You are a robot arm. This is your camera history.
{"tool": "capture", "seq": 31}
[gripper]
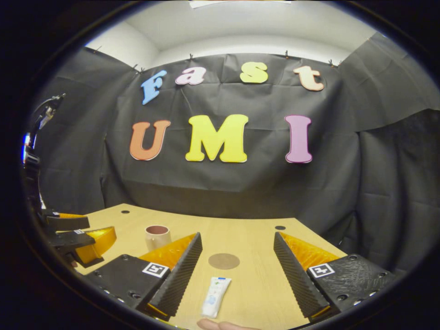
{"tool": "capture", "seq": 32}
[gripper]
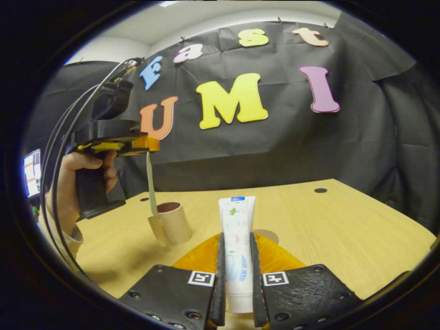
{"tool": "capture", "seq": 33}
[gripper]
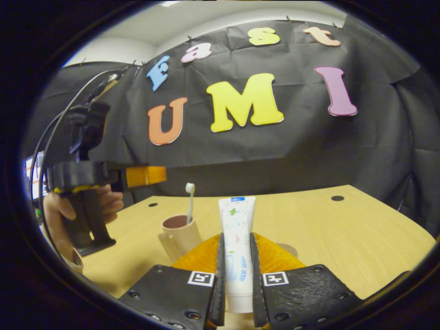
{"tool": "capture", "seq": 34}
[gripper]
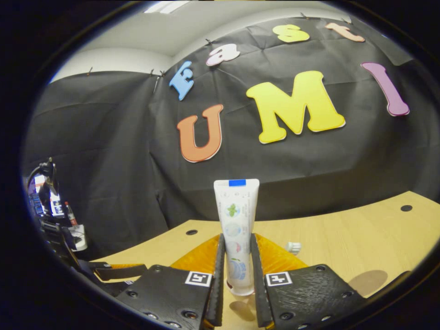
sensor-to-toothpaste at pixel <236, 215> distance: 116 mm
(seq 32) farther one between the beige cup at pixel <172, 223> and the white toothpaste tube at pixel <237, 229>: the beige cup
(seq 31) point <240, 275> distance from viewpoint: 284 mm
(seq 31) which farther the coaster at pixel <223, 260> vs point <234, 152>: point <234, 152>
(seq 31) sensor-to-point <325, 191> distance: 634 mm
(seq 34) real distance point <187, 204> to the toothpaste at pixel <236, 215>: 751 mm
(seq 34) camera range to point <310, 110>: 450 mm
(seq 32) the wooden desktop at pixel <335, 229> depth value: 213 mm
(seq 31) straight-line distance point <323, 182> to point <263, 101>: 659 mm
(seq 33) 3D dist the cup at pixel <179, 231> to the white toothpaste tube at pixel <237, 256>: 174 mm
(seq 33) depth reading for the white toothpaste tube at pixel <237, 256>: 98 mm
